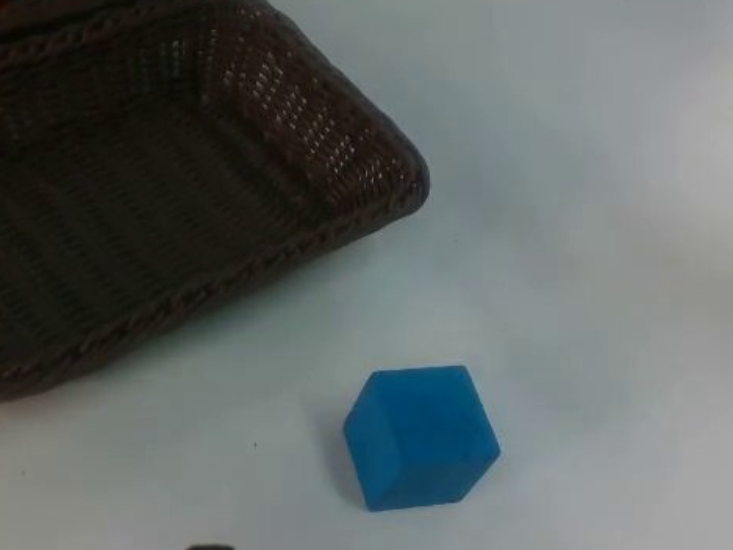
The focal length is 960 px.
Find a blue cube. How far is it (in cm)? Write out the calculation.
Position in the image: (421, 438)
Edges: (345, 444), (493, 428)
Span in the image = √((493 − 345)² + (444 − 428)²) = 149 px
Actual span ≈ 7.2 cm
Depth = focal length × actual span / span in the image = 960 × 7.2 / 149 = 46.4 cm
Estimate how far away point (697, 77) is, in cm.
74.2
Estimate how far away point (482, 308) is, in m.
0.552
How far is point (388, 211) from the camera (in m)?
0.498
